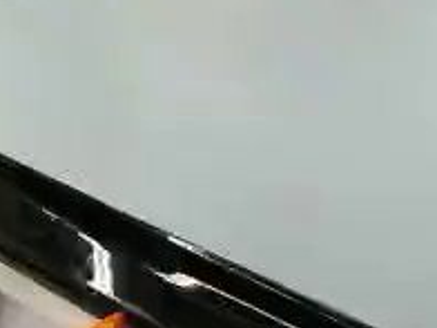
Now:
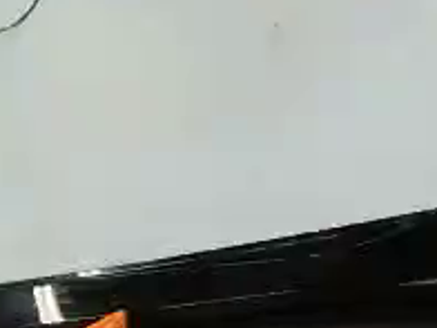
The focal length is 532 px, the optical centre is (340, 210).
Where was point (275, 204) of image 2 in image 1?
[326, 133]
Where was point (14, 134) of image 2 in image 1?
[96, 35]
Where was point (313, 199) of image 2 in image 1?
[362, 134]
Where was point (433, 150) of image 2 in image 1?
out of view
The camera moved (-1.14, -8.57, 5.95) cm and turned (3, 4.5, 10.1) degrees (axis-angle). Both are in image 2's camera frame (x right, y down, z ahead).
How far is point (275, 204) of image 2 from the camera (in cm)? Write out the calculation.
In image 1: (326, 133)
Lens distortion: small
With the camera's turn undone = (326, 133) rotated by (-3, -4.5, -10.1) degrees = (274, 168)
Shift in y = 168 - 204 = -36 px
Pixels from centre = 168 - 210 = -42 px
Depth = (focal length × move down - pixels from centre × move ahead) / shift = (532 × (-8.57) - (-42) × 5.95) / (-36) = (-4559.24 - (-249.9)) / (-36) = -4309.34 / (-36) = 119.7 cm
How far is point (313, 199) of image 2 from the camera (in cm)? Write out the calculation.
In image 1: (362, 134)
Lens distortion: small
With the camera's turn undone = (362, 134) rotated by (-3, -4.5, -10.1) degrees = (309, 163)
Shift in y = 163 - 199 = -36 px
Pixels from centre = 163 - 210 = -47 px
Depth = (focal length × move down - pixels from centre × move ahead) / shift = (532 × (-8.57) - (-47) × 5.95) / (-36) = (-4559.24 - (-279.65)) / (-36) = -4279.59 / (-36) = 118.9 cm
